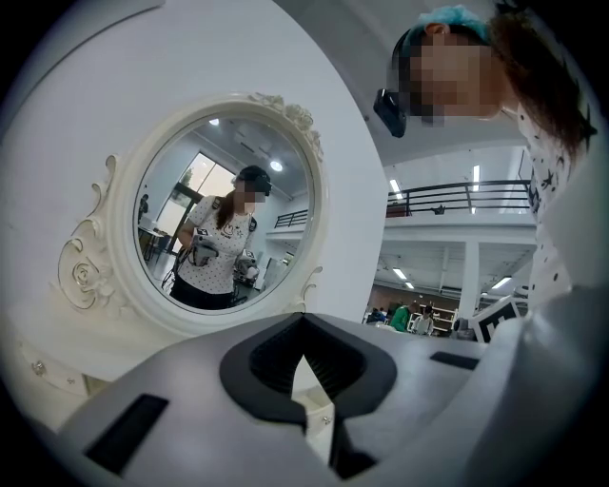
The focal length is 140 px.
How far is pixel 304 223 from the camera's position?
1.489 feet

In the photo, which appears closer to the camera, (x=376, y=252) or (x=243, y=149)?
(x=243, y=149)

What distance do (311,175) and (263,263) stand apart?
332mm

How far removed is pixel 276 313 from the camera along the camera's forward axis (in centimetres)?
35.9

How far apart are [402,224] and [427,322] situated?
93.19 inches

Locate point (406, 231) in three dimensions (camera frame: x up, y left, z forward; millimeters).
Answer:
(267, -2239, 2734)

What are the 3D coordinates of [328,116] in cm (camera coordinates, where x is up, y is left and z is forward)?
(56.6, -11.0, 50.9)

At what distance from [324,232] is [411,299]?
7.314 metres

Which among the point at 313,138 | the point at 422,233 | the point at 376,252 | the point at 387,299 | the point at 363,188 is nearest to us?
the point at 313,138

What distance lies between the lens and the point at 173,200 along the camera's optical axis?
24.0 centimetres

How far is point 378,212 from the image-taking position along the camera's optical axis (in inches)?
34.72

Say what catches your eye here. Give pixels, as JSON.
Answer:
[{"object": "ornate white oval mirror", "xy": [286, 204]}, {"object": "reflected person", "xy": [211, 260]}]

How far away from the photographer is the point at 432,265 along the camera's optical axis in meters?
3.285

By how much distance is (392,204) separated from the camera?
11.450 ft

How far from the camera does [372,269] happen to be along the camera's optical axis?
0.844m

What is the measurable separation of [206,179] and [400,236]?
3.451 m

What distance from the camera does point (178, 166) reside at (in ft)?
0.775

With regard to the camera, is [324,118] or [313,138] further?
[324,118]
